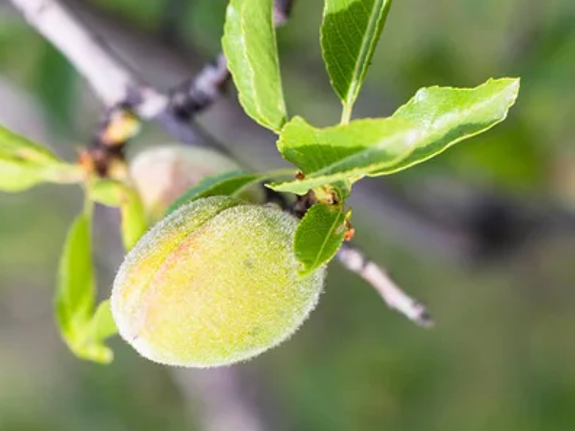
Measured from the camera, point (250, 338) is 21.6 centimetres away.
The depth gap between point (180, 288) and the farther point (115, 166) is 5.3 centimetres.
Looking through the camera, the unripe peach fruit @ (214, 285) is about 21.5 centimetres away.
Looking through the camera, point (356, 41) is about 22.3 centimetres away.
